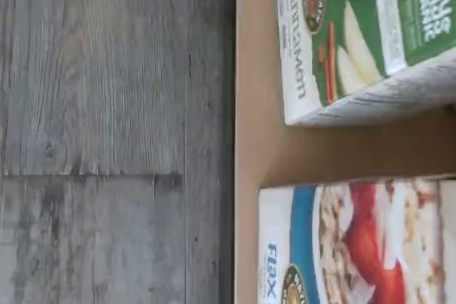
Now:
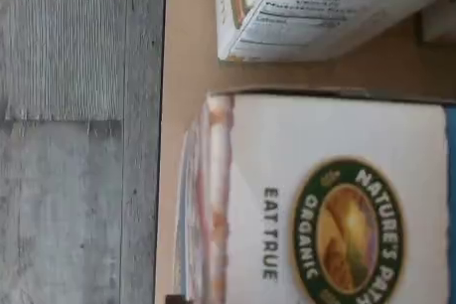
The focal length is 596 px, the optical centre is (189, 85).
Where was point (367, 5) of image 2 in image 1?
[444, 96]
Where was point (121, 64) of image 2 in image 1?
[181, 123]
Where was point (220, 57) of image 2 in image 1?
[287, 122]
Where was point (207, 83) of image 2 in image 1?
[274, 146]
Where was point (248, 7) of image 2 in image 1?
[346, 94]
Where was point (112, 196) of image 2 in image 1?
[176, 243]
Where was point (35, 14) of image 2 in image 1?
[104, 79]
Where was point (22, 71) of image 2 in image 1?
[93, 130]
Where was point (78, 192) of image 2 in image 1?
[146, 240]
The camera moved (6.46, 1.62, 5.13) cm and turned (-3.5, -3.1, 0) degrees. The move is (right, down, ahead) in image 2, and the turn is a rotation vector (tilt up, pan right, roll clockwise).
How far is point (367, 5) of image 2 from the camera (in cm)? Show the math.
In image 1: (444, 96)
Lens distortion: small
With the camera's turn undone = (444, 96) rotated by (3.5, 3.1, 0) degrees = (483, 59)
Parallax in x = 483 − 367 = 116 px
Pixels from centre = 483 − 189 = 294 px
Depth = (focal length × move right − pixels from centre × move ahead) / parallax = (596 × 6.46 − 294 × 5.13) / 116 = (3850.16 − 1508.22) / 116 = 2341.94 / 116 = 20.2 cm
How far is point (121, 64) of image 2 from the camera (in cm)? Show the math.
In image 1: (181, 123)
Lens distortion: small
With the camera's turn undone = (181, 123) rotated by (3.5, 3.1, 0) degrees = (213, 87)
Parallax in x = 213 − 121 = 92 px
Pixels from centre = 213 − 189 = 24 px
Depth = (focal length × move right − pixels from centre × move ahead) / parallax = (596 × 6.46 − 24 × 5.13) / 92 = (3850.16 − 123.12) / 92 = 3727.04 / 92 = 40.5 cm
